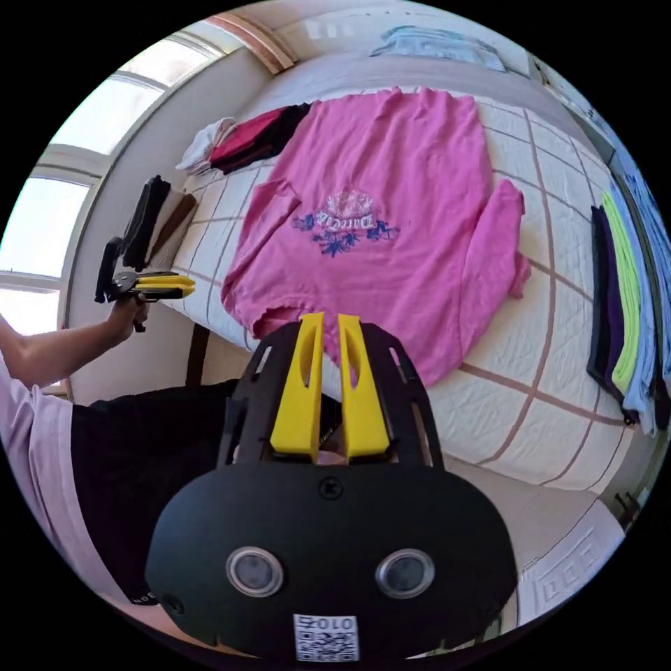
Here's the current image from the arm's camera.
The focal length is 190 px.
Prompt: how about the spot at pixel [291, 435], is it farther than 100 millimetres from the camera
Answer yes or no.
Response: no

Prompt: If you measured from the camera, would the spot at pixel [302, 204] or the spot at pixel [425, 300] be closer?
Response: the spot at pixel [425, 300]

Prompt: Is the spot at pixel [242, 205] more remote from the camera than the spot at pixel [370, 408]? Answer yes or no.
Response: yes

